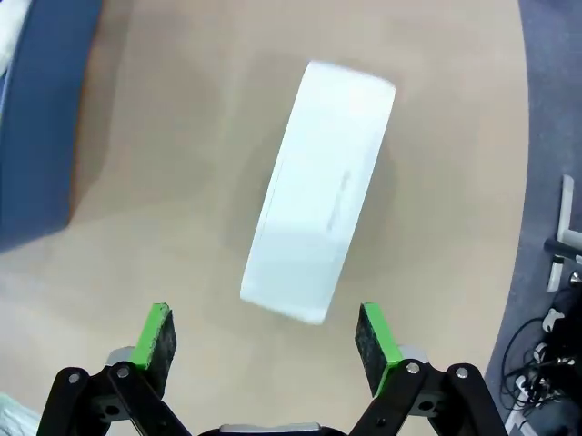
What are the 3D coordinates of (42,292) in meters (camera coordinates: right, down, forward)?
(-0.244, 0.067, 0.252)

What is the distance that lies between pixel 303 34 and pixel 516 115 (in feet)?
0.58

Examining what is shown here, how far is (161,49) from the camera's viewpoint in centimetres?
21.7

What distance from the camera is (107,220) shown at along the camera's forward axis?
236 mm

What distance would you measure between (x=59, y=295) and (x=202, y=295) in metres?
0.15

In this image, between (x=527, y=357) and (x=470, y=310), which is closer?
(x=470, y=310)

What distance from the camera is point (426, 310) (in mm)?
229

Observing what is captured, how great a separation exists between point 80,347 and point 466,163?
0.37 m

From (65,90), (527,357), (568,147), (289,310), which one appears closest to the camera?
(289,310)

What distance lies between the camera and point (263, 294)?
158 millimetres

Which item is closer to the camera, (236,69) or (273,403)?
(236,69)

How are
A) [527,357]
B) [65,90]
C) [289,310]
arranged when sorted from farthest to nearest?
[527,357]
[65,90]
[289,310]

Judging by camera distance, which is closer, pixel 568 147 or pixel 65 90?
pixel 65 90

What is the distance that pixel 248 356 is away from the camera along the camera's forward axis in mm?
242

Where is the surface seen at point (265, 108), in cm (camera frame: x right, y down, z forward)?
(-1.9, -8.0, 21.9)

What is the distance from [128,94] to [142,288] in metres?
0.15

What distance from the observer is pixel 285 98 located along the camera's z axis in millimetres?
217

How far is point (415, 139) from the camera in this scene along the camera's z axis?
215 mm

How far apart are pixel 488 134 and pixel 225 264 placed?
0.22m

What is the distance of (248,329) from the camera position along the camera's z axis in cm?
23.9

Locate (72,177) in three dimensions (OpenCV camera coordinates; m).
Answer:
(-0.185, -0.039, 0.233)

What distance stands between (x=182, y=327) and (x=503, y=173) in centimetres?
27.7

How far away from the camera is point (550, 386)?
92.7 cm
